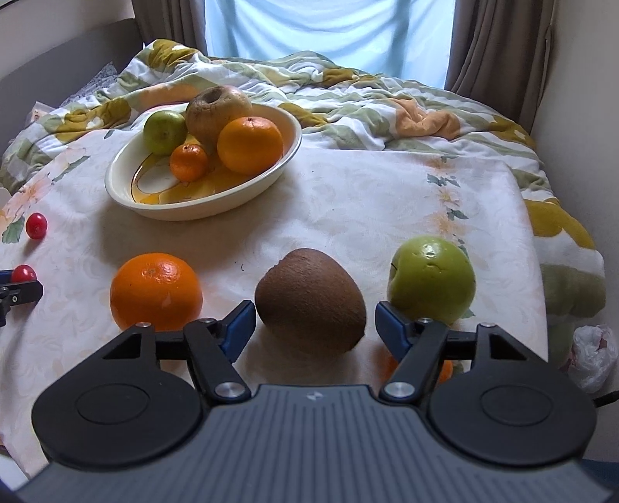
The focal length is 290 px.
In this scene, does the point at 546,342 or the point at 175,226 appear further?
the point at 175,226

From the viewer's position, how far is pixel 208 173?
0.851ft

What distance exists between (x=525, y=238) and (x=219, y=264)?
248 millimetres

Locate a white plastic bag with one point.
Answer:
(594, 356)

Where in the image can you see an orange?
(156, 290)

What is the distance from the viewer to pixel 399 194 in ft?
0.81

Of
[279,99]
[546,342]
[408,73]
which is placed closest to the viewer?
[546,342]

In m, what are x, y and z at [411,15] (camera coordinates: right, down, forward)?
(0.455, -1.043, 0.984)

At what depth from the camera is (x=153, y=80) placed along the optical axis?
87.7 centimetres

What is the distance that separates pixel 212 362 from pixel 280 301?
51 millimetres

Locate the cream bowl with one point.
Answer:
(128, 194)

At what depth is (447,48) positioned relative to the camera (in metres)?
1.05

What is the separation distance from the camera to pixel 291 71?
0.97 m

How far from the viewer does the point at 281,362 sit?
0.15 m

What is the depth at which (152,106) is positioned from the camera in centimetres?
79.4

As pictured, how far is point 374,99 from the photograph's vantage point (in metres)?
0.80

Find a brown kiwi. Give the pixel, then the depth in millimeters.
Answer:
(312, 300), 114 millimeters

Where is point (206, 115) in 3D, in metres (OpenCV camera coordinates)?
(-0.103, -0.119, 0.245)

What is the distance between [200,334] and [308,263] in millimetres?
57

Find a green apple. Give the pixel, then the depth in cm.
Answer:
(432, 279), 14.2 cm

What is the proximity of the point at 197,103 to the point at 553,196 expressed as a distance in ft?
2.42

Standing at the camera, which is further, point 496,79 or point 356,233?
point 496,79
